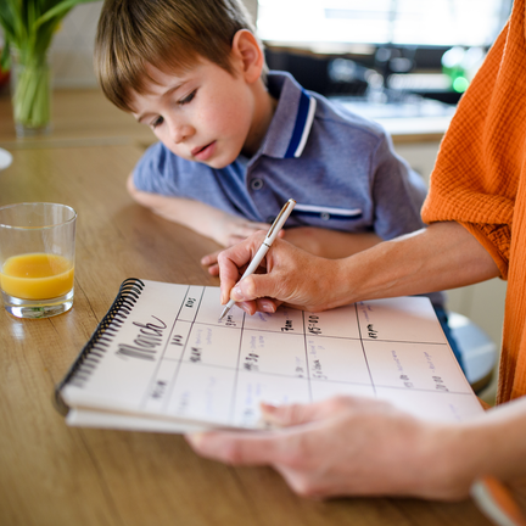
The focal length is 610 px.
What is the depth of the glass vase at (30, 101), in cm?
152.1
